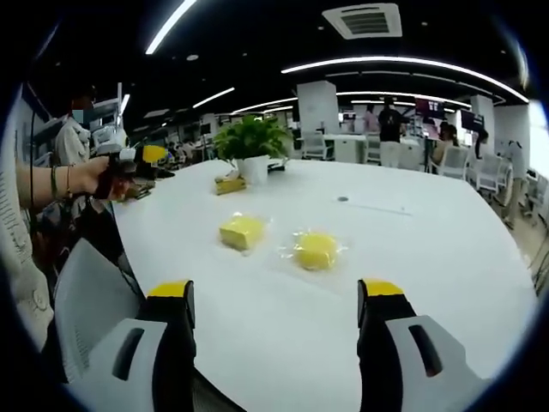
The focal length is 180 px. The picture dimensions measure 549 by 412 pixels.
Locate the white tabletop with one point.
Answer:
(446, 257)

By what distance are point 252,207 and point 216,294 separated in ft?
1.20

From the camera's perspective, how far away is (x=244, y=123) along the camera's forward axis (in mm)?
735

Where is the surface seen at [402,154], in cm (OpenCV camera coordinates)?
(204.3, -77.6, 232.2)

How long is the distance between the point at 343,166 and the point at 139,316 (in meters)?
1.10

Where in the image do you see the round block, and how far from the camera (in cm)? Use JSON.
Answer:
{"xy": [316, 250], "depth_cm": 31.6}

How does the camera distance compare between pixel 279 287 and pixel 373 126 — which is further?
pixel 373 126

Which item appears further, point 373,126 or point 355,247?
point 373,126

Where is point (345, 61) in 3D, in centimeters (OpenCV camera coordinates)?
(156.1, -318.0, 291.7)

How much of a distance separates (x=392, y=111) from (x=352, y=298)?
2896mm

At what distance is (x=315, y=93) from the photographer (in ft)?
16.37

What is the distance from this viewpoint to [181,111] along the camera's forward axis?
489.8 centimetres

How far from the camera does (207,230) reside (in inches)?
19.55

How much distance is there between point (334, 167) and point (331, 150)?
2.44 meters

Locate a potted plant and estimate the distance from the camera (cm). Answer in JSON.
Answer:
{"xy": [253, 146], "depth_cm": 77.2}

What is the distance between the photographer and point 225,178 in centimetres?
77.1

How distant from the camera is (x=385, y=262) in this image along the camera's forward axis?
11.70 inches

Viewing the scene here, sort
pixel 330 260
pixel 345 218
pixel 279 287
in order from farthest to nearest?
pixel 345 218, pixel 330 260, pixel 279 287

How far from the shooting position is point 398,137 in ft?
7.17

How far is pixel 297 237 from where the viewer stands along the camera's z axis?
1.396 ft

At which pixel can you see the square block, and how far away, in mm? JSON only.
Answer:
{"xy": [241, 231], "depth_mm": 400}
